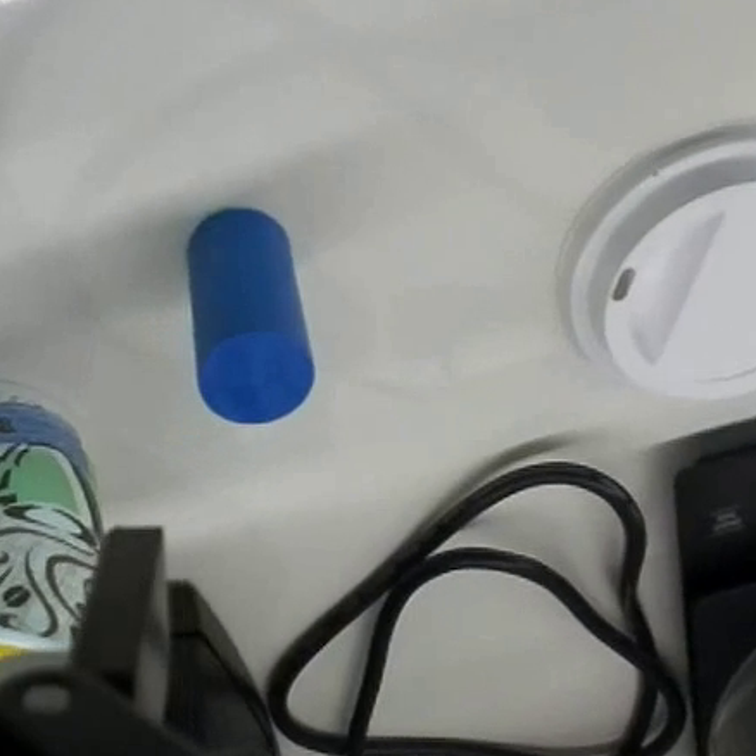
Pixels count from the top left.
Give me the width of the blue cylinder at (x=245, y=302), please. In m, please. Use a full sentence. The blue cylinder at (x=245, y=302) has a width of 0.028 m.
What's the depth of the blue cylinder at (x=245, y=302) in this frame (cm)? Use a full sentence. The distance between the lens and the blue cylinder at (x=245, y=302) is 32.0 cm.
